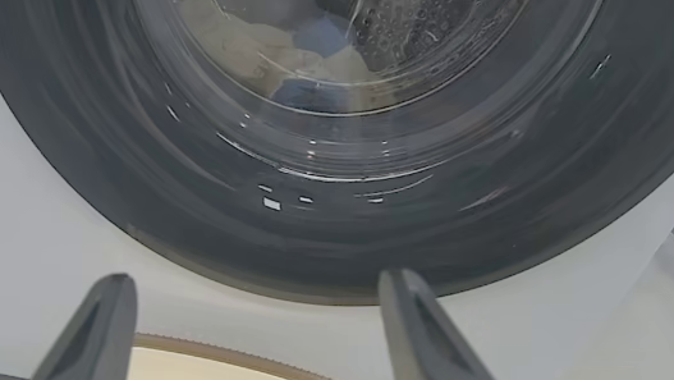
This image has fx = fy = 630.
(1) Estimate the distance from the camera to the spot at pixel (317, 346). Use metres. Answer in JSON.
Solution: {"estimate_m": 0.508}
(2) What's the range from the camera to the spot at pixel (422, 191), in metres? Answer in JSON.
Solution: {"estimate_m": 0.401}
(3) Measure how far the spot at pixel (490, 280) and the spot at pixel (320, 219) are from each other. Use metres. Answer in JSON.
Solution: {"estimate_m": 0.120}
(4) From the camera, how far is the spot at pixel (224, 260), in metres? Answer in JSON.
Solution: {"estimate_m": 0.387}
